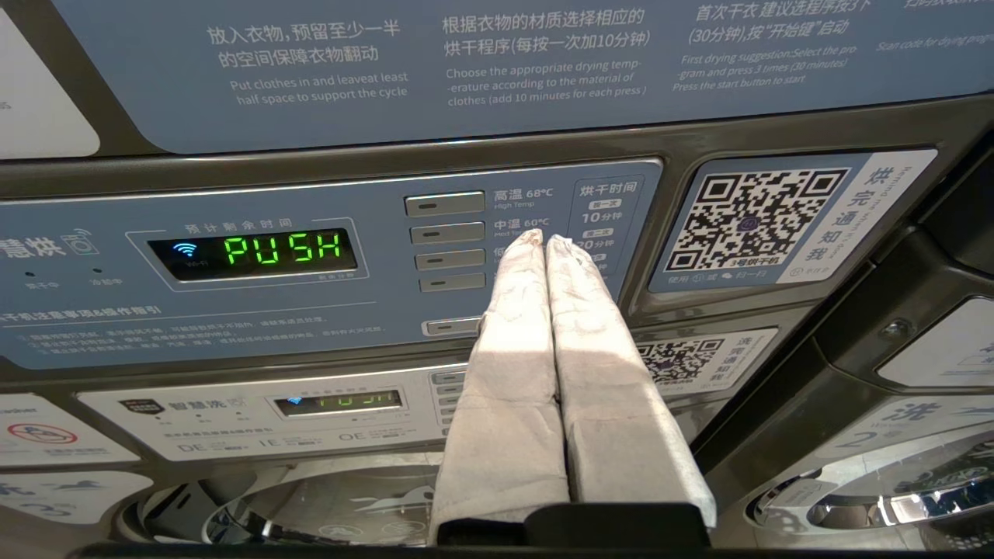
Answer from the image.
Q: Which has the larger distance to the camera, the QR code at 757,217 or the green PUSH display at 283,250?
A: The QR code
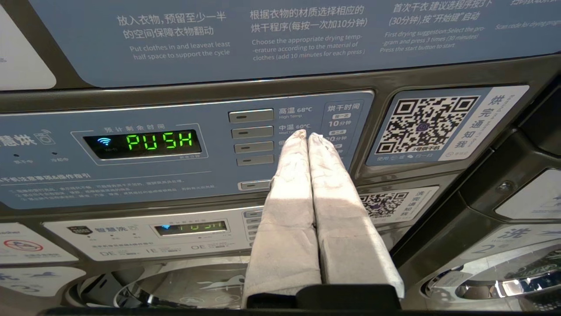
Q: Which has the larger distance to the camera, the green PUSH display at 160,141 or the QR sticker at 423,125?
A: The QR sticker
